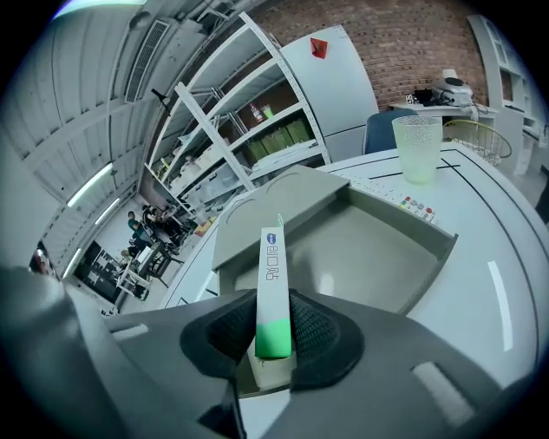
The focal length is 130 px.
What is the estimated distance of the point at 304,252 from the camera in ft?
0.597

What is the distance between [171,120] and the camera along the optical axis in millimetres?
1178

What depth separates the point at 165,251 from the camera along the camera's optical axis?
186.1 centimetres

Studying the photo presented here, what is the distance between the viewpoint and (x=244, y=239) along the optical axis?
0.198 meters

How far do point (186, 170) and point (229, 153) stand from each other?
936mm

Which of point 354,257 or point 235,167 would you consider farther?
point 235,167

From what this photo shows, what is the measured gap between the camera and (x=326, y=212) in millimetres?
210

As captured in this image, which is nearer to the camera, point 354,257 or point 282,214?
point 354,257

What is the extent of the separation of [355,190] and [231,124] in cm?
211.4

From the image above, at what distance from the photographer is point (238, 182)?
64.40 inches

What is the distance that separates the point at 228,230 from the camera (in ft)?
0.790

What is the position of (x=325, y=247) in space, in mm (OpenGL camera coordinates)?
(70, -38, -170)

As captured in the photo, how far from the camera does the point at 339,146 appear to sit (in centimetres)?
101.4

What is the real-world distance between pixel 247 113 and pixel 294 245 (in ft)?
6.514

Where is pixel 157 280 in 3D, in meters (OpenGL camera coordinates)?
(-2.736, -1.417, -2.272)

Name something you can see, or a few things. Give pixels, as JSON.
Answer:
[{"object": "open box", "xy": [412, 245]}, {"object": "cup", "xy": [417, 148]}]

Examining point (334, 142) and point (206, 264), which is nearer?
point (206, 264)

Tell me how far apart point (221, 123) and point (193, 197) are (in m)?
1.240
